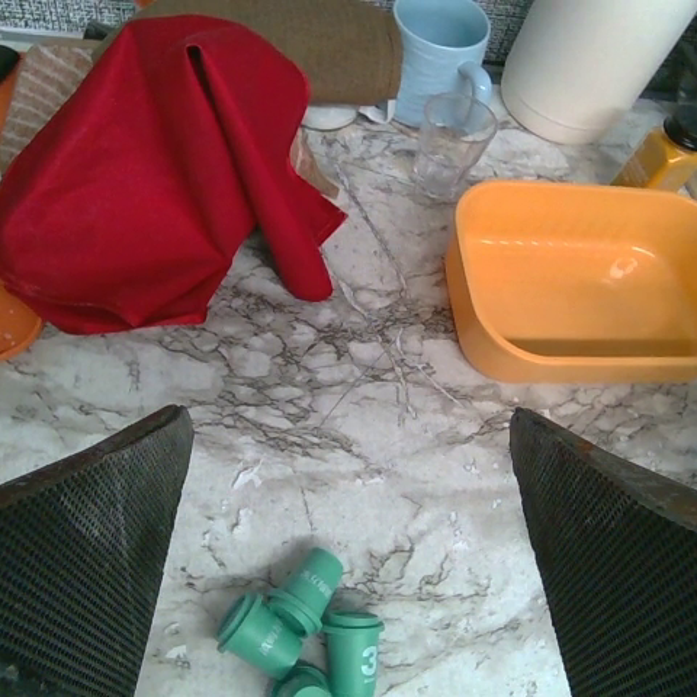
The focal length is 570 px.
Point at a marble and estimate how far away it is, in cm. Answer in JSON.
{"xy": [352, 436], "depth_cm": 40.1}
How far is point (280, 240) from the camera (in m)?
0.392
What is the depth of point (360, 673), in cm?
31.0
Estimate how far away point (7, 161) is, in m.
0.438
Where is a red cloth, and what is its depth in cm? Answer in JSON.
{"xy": [113, 225], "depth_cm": 40.3}
